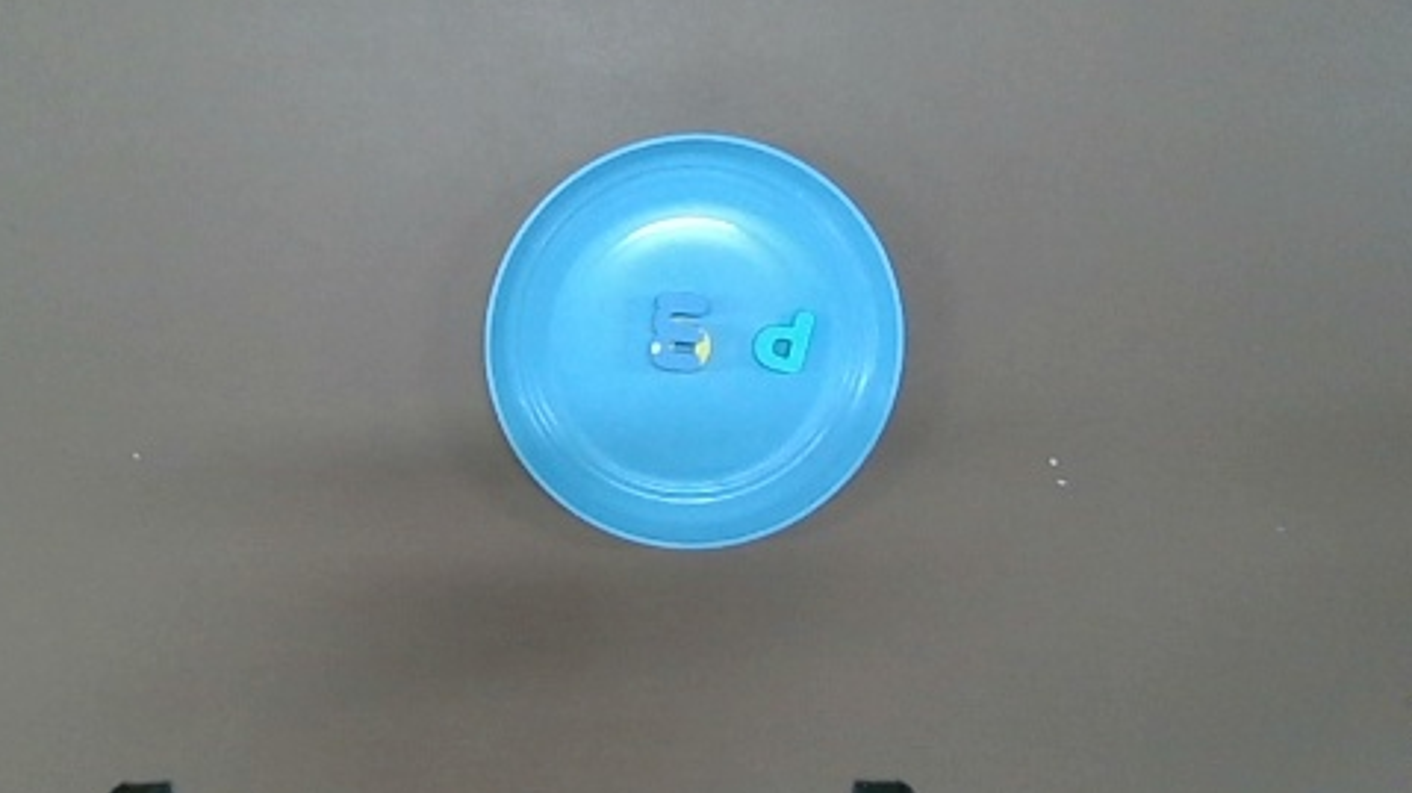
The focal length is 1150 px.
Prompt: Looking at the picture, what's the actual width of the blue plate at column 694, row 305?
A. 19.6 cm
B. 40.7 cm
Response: A

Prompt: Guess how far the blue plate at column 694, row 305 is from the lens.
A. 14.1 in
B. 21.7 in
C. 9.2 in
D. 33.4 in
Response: B

